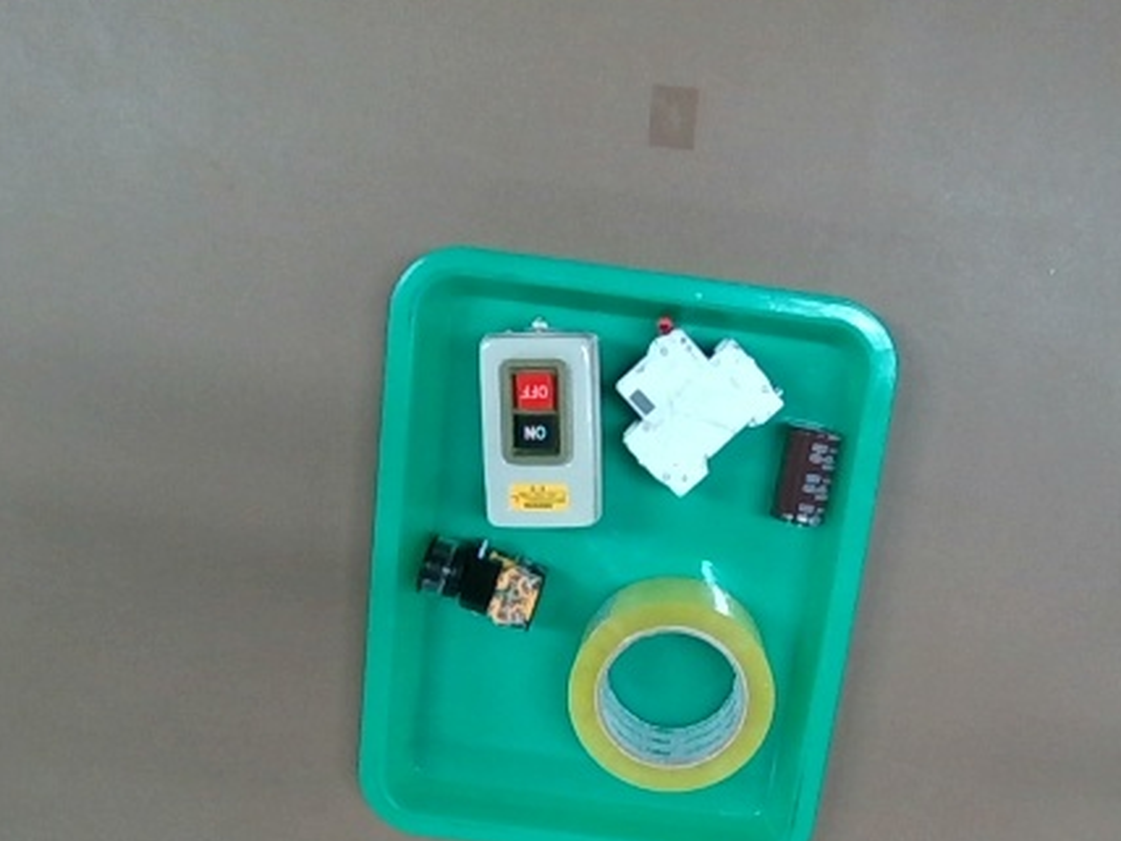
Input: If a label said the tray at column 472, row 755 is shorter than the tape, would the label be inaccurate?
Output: yes
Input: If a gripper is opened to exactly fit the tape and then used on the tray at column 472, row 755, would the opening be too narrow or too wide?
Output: too narrow
